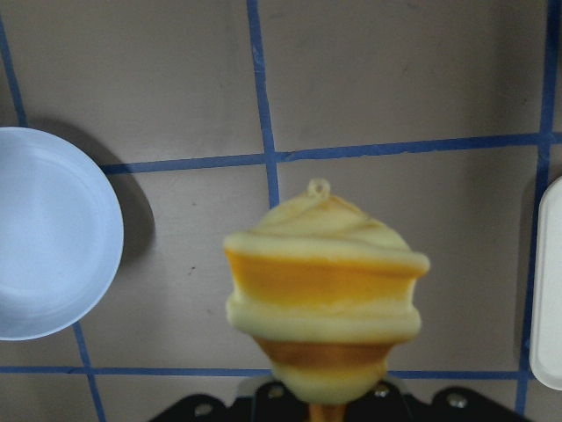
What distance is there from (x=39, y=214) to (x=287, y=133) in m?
0.278

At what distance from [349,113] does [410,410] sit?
0.291 meters

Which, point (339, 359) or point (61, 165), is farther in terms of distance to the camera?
point (61, 165)

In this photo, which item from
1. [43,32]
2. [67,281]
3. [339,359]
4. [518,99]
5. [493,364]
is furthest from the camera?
[67,281]

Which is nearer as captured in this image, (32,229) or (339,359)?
(339,359)

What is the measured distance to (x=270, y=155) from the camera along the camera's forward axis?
1.254 ft

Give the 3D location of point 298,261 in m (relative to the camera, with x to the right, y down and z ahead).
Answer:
(0.004, 0.012, 0.096)

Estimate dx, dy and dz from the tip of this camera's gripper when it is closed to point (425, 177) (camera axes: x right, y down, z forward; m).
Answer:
(0.117, -0.088, 0.209)

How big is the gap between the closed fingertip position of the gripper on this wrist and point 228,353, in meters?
0.320

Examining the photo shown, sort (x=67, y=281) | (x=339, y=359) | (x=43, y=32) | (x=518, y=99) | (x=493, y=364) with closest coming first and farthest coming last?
(x=339, y=359), (x=518, y=99), (x=43, y=32), (x=493, y=364), (x=67, y=281)

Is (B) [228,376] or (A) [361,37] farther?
(B) [228,376]

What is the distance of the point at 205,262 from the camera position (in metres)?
0.425

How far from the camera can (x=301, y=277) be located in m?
0.097

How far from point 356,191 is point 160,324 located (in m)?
0.262

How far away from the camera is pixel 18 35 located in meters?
0.380

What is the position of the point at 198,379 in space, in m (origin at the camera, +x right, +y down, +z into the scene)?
(-0.098, 0.194, 0.471)

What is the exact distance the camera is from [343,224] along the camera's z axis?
4.11 inches

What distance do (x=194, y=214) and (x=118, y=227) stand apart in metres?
0.081

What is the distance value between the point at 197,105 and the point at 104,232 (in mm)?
167

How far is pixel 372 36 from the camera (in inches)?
13.43

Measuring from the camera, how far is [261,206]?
0.398m

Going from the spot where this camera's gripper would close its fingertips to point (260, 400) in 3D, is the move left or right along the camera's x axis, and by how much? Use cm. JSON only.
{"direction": "left", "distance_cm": 1.8}

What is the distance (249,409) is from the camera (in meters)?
0.111

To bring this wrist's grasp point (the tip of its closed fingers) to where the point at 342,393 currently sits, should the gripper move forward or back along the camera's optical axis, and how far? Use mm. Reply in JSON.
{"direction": "back", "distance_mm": 50}

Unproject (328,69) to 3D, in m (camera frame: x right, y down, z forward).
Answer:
(0.040, -0.123, 0.353)

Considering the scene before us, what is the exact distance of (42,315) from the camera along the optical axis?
0.439 meters

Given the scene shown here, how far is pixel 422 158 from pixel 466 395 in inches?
11.22
